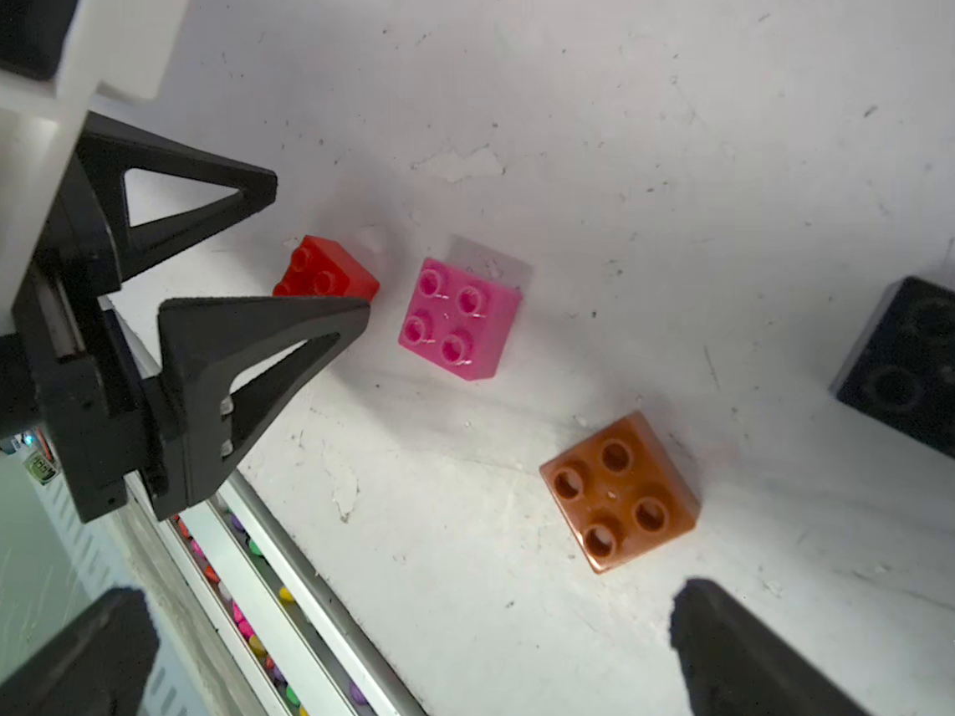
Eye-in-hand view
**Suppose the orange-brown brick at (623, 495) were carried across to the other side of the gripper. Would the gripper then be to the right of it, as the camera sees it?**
yes

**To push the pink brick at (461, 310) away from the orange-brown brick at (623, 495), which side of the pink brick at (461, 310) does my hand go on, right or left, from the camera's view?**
right

